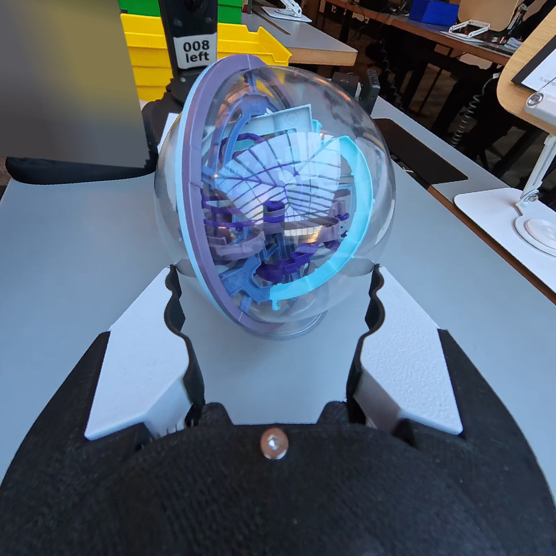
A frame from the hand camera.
Input: distance from camera to the spot at (307, 336)? [inches]
Output: 8.7
Input: distance from camera to the spot at (462, 390)? [inches]
Output: 2.5
Input: distance from camera to the spot at (46, 411)? [inches]
Output: 2.4
Input: distance from camera to the spot at (408, 56)? [inches]
Output: 74.1
Input: distance from camera to the spot at (539, 1)? [inches]
Output: 63.6
Input: distance from camera to the spot at (344, 314)? [inches]
Output: 9.4
Input: I'm wondering how far the spot at (408, 56) is from the spot at (344, 314). [inches]
Output: 103.1
